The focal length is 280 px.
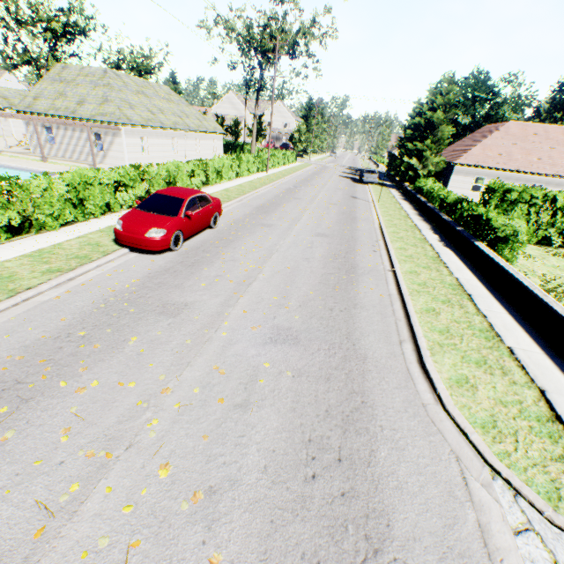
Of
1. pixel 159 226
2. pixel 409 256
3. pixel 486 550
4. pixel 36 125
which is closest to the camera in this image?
pixel 486 550

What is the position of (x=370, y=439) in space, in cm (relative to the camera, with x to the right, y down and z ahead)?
(132, 235, 421)

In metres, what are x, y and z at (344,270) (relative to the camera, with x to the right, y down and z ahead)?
(2.17, -0.42, 9.86)

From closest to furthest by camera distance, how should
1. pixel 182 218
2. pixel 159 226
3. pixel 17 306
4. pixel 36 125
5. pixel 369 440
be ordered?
1. pixel 369 440
2. pixel 17 306
3. pixel 159 226
4. pixel 182 218
5. pixel 36 125

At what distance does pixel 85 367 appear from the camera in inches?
191

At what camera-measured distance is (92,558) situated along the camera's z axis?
109 inches

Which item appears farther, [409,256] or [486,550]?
[409,256]

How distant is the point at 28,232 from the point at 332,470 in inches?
474

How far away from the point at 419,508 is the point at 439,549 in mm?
394

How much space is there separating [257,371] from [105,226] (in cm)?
929

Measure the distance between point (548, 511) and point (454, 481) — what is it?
3.47 ft

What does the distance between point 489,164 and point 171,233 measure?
102 feet

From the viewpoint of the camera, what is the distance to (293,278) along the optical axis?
348 inches

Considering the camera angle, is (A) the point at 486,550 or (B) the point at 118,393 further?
(B) the point at 118,393

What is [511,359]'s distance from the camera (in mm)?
6195

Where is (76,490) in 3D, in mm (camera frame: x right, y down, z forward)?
(-2377, 2408, 3258)

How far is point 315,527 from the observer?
3.18 metres

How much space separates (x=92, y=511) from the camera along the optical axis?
3.10 meters

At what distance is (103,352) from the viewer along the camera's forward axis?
5223mm

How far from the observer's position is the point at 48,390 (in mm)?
4383

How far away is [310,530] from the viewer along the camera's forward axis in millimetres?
3154

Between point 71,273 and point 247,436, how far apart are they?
6542mm

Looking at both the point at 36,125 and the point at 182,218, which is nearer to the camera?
the point at 182,218
